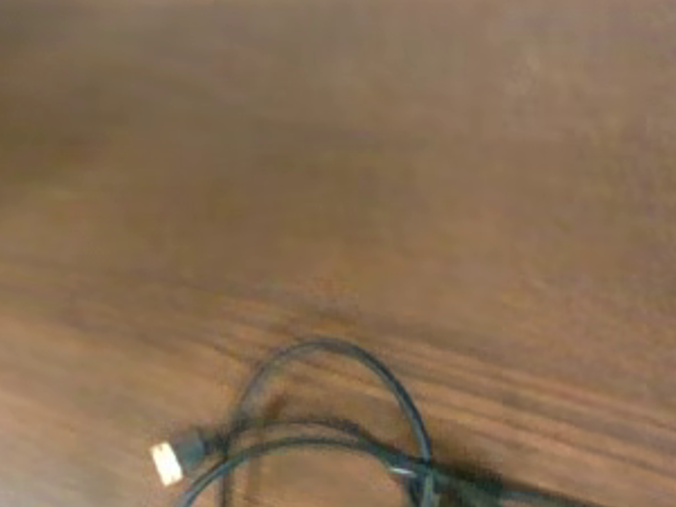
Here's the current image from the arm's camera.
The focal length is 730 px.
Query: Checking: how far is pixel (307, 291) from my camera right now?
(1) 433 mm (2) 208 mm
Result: (1)
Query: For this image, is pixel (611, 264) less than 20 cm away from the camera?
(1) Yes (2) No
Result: (2)
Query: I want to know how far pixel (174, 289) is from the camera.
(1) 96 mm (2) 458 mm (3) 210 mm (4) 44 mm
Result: (2)
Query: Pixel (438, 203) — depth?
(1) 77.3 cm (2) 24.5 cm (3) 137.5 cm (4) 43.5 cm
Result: (4)
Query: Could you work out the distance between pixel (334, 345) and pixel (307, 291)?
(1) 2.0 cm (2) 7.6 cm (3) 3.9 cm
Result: (3)
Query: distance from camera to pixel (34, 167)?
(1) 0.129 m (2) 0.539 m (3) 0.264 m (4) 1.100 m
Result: (2)
